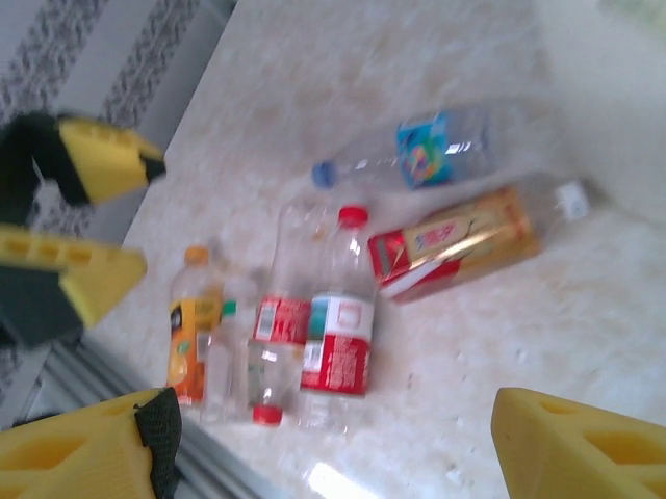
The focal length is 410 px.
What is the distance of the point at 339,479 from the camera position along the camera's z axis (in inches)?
15.30

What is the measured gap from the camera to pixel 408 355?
1.293 feet

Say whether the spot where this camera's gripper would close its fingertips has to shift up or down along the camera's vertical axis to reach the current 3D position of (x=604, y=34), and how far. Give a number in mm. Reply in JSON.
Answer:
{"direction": "up", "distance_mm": 133}

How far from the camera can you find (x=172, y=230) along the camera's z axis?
25.83 inches

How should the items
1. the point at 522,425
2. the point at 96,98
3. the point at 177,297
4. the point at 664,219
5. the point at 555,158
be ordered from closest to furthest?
the point at 522,425 → the point at 664,219 → the point at 555,158 → the point at 177,297 → the point at 96,98

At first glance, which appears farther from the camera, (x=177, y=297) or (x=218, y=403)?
(x=177, y=297)

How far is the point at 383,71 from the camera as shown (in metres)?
0.530

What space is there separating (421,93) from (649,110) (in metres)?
0.311

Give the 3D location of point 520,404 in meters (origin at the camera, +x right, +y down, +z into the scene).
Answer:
(0.037, 0.030, 0.081)

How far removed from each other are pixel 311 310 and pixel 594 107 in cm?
27.6

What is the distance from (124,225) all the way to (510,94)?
0.689m

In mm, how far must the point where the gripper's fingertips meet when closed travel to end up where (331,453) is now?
348

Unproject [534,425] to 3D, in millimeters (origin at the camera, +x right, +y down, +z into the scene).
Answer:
(38, 32, 76)

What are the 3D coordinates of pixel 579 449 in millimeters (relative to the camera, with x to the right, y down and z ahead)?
(39, 31, 64)

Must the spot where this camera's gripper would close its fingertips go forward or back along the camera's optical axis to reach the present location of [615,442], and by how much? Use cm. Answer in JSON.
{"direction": "back", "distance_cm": 2.3}

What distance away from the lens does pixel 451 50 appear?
0.484m

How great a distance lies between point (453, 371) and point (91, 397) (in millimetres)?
557

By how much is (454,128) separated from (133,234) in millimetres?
575

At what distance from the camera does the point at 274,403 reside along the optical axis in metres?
0.423

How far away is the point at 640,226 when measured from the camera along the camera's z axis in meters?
0.329

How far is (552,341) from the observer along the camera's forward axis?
1.100 ft

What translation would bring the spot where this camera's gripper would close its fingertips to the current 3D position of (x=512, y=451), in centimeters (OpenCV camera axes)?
(3.7, 0.6, -0.8)

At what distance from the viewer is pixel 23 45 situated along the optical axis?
0.603m

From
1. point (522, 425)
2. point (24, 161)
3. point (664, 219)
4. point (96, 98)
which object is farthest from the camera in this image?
point (96, 98)

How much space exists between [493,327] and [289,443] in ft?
0.787

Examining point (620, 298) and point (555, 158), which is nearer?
point (620, 298)

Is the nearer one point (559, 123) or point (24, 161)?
point (24, 161)
